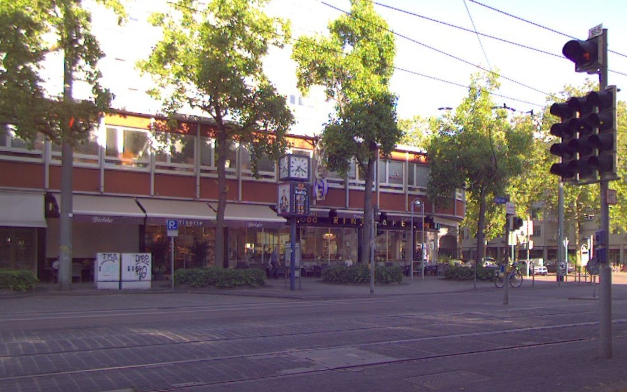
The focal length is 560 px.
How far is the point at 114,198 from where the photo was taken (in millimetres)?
26862

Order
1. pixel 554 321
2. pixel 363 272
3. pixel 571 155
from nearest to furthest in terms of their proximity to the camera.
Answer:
pixel 571 155
pixel 554 321
pixel 363 272

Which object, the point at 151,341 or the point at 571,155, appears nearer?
the point at 571,155

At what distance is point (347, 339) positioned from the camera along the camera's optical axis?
28.0 ft

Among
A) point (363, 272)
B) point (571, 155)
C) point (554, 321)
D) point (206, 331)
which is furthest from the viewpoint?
point (363, 272)

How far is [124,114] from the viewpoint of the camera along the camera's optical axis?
1094 inches

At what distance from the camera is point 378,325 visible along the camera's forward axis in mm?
10060

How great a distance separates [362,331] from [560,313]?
211 inches

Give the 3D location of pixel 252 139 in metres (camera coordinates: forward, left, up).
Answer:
(31.06, 3.27, 2.91)

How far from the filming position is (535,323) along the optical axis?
35.1ft

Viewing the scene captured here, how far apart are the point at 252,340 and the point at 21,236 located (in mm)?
22382

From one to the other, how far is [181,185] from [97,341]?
2066 centimetres

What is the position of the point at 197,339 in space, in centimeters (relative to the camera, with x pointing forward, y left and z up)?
(871, 180, -215)

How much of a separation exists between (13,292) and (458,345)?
17.0 metres

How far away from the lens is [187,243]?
29847 millimetres

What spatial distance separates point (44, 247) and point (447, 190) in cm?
2468

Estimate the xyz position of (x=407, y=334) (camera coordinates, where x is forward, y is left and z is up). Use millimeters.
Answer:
(9225, -1580, -2240)

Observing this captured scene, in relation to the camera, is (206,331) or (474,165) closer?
(206,331)

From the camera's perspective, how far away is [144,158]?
2807 centimetres

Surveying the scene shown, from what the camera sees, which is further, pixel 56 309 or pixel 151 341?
pixel 56 309

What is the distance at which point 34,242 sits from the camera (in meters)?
27.3

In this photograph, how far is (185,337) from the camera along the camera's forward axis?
29.6 feet

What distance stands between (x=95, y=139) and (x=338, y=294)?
13930 millimetres
